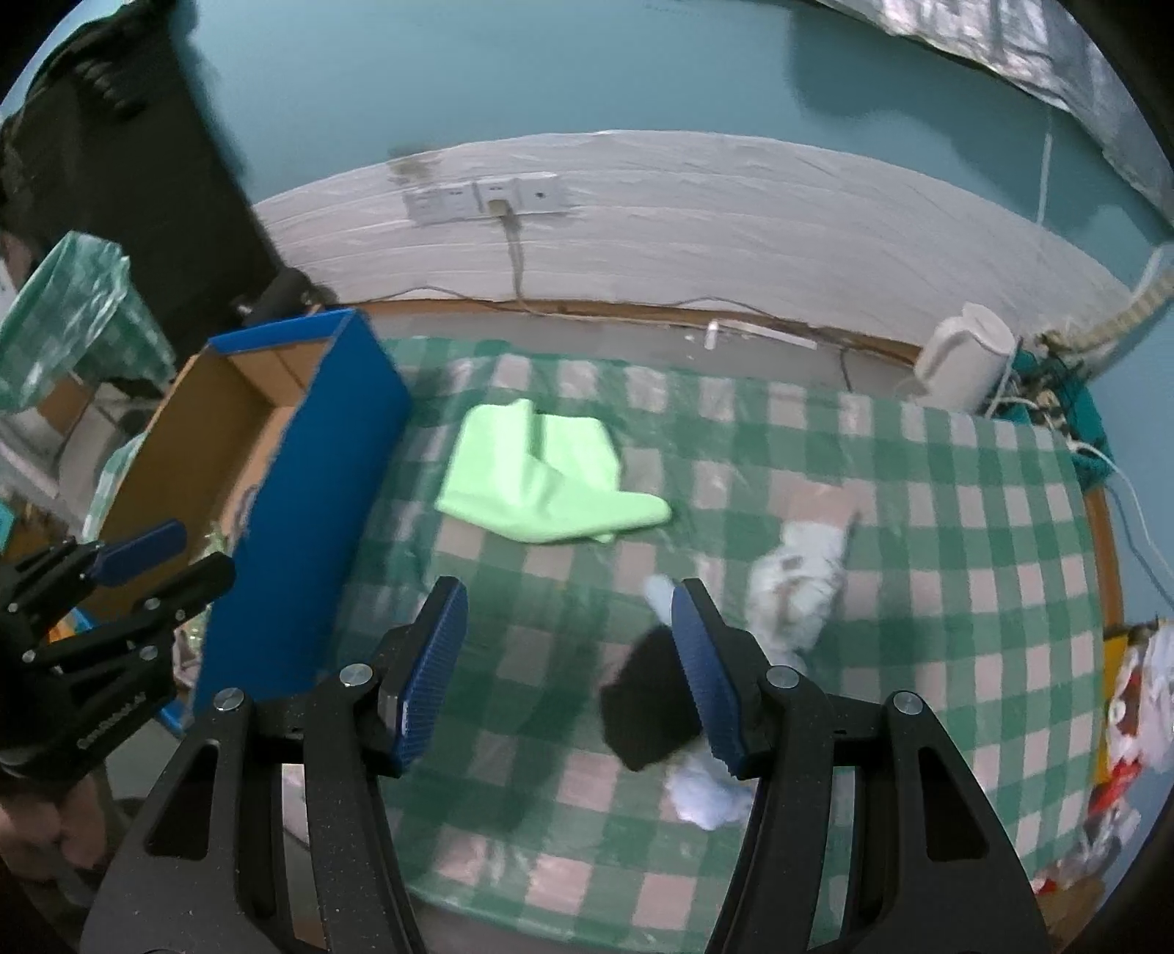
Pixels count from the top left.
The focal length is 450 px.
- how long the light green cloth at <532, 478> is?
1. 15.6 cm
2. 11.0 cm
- 1
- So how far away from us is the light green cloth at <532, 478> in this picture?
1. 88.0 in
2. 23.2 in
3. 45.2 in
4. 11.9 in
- 4
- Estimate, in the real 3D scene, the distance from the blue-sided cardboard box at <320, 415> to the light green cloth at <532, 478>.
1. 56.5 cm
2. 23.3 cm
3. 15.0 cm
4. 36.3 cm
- 3
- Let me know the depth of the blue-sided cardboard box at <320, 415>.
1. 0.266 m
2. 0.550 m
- 1
